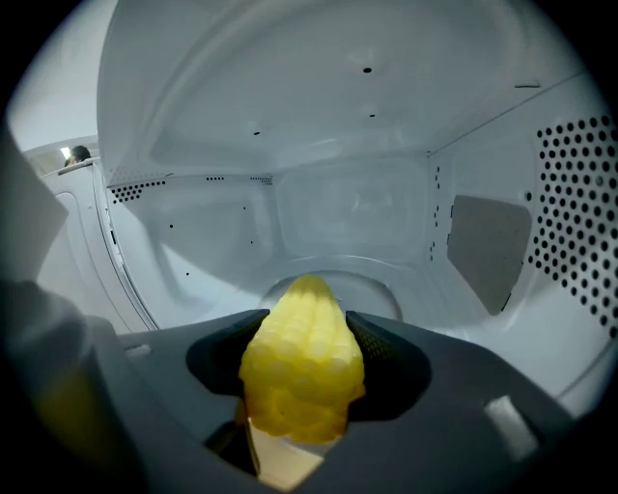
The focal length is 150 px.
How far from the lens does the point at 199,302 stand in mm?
160

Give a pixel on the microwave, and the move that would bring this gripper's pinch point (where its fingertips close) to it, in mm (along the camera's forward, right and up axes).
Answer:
(349, 208), offset (133, 76, 114)

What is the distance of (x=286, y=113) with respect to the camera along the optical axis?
0.102m

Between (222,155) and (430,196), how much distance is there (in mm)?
288

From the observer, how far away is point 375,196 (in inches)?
8.45

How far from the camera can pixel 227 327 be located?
0.059 meters

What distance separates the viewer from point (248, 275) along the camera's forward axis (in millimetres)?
238

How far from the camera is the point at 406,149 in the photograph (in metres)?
0.153

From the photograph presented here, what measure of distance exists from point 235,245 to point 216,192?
93 mm

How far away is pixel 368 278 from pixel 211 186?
0.853ft

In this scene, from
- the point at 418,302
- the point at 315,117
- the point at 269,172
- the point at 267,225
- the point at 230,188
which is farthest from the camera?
the point at 267,225

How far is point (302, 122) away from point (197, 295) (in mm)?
243

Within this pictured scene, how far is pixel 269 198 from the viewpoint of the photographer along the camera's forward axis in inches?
11.18

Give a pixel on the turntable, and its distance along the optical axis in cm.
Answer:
(380, 279), 19.1 cm

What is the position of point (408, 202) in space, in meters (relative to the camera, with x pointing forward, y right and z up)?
(0.194, 0.154, 0.066)

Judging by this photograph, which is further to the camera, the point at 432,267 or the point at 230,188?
the point at 230,188

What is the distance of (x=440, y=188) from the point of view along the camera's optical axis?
0.468 ft

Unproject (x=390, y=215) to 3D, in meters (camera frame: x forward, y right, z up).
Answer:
(0.213, 0.131, 0.046)

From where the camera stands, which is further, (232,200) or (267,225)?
(267,225)
